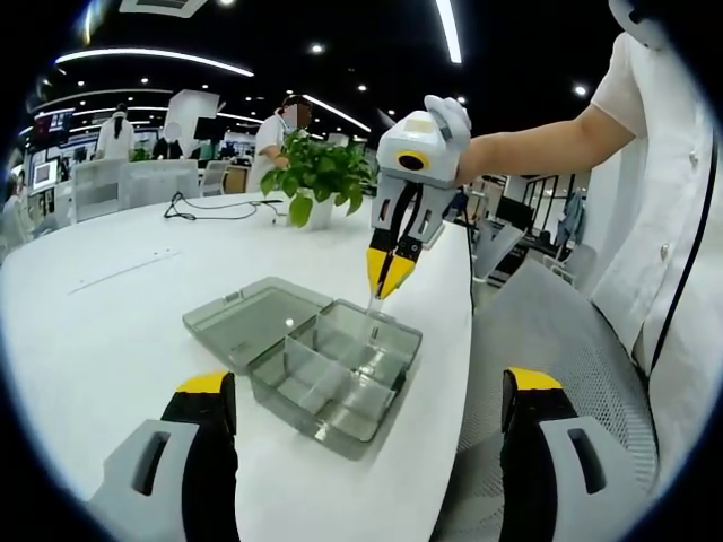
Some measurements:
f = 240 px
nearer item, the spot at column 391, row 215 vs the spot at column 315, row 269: spot at column 391, row 215
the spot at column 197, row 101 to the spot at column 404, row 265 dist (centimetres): 585.8
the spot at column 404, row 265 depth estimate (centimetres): 22.7
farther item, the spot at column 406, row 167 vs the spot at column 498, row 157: spot at column 498, row 157
